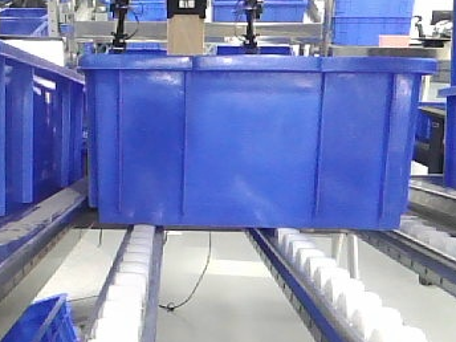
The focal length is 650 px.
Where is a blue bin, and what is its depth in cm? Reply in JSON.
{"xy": [252, 125], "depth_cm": 65.5}
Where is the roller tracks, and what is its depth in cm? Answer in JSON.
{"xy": [126, 285], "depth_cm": 42.2}
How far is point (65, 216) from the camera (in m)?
0.708
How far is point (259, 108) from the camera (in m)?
0.648
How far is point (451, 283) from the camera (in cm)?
58.7
